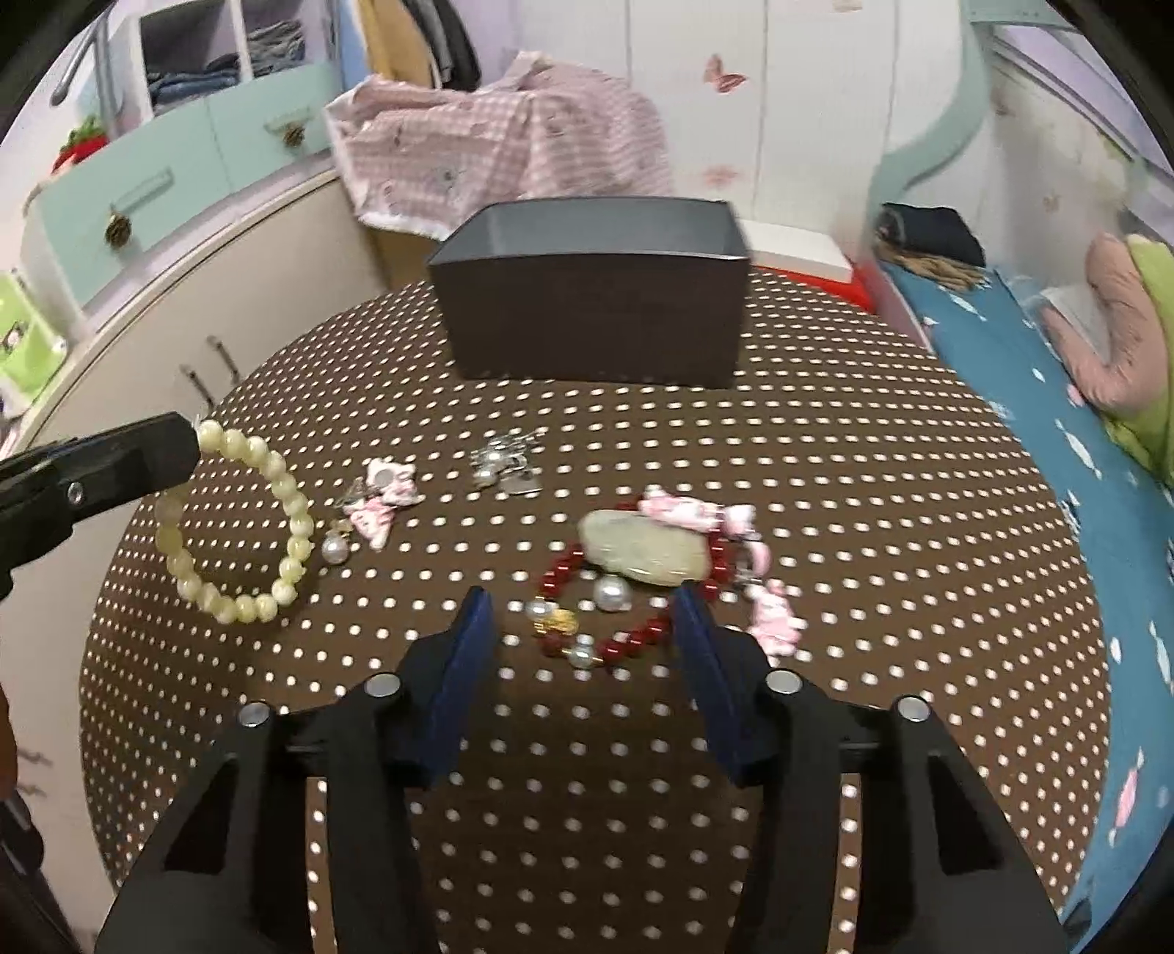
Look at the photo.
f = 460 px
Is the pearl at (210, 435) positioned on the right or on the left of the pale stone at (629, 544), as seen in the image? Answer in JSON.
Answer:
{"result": "left"}
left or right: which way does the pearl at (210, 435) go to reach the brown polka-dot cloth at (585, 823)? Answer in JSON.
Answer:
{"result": "right"}
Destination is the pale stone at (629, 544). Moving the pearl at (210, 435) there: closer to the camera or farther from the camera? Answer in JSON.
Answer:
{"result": "farther"}
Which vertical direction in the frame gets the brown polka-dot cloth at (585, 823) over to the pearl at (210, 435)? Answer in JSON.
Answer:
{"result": "up"}
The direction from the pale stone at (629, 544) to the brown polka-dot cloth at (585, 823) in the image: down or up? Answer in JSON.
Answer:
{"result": "down"}
